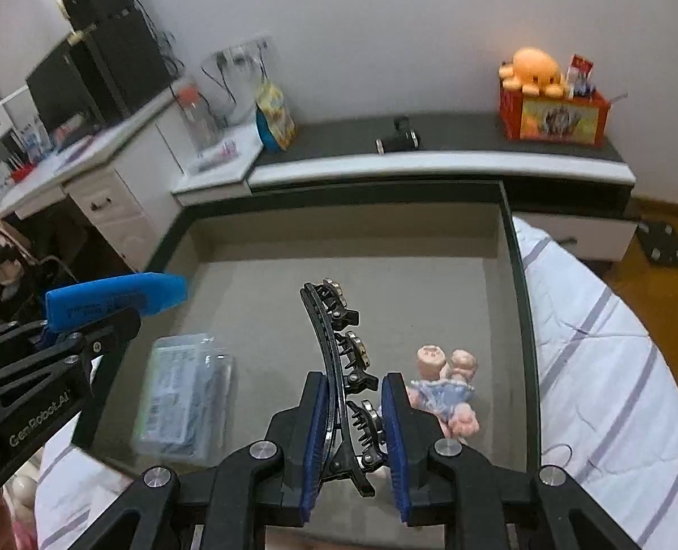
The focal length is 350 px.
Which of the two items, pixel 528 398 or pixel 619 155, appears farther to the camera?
pixel 619 155

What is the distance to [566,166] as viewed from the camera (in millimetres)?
776

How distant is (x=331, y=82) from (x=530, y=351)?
46.14 inches

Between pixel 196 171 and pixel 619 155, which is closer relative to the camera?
pixel 619 155

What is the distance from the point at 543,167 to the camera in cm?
78.8

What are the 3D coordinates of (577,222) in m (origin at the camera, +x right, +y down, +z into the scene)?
(0.699, -0.167, 0.848)

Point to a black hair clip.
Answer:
[339, 356]

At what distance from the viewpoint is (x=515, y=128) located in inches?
34.07

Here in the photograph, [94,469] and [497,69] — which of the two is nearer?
[94,469]

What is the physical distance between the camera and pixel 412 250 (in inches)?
10.78

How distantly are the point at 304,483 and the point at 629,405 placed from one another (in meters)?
0.212

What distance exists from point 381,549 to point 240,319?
0.201m

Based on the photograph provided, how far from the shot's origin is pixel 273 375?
0.230 m

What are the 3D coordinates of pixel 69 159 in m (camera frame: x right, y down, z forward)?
(-0.951, -0.426, 0.909)

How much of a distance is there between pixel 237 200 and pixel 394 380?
23.1cm

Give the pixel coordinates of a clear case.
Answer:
(187, 402)

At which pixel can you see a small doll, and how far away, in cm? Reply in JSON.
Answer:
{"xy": [444, 385], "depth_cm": 16.1}

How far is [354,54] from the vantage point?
98.3 centimetres

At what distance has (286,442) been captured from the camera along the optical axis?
0.080 m

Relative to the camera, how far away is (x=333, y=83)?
1.081 meters
